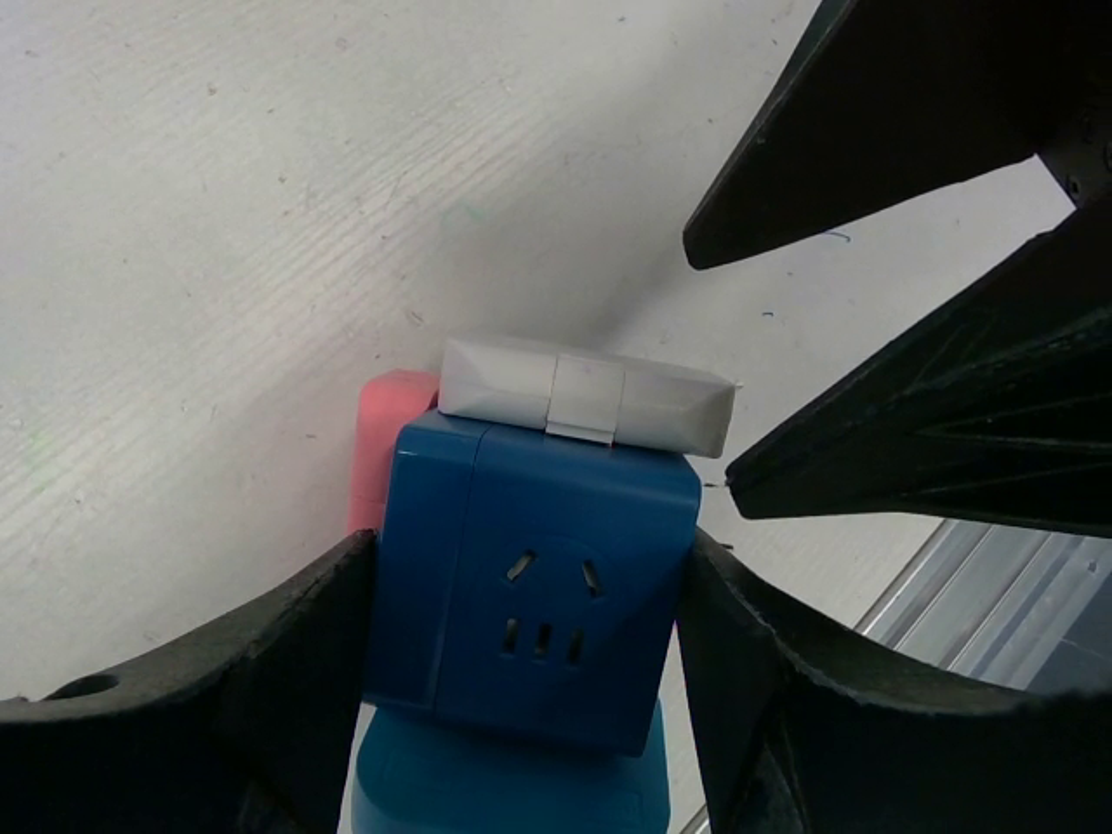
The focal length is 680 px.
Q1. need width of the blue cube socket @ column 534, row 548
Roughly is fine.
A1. 57 mm

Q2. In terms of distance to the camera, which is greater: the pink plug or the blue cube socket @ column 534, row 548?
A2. The pink plug

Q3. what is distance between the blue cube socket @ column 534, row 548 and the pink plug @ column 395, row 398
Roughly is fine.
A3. 50 mm

